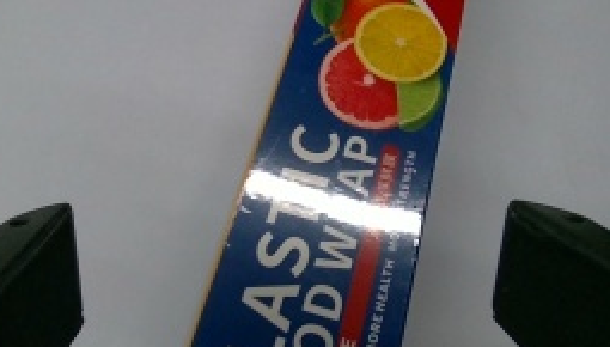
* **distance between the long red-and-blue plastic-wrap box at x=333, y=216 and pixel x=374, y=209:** 0.5 inches
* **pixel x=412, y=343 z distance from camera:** 7.6 inches
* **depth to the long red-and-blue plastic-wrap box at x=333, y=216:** 6.1 inches
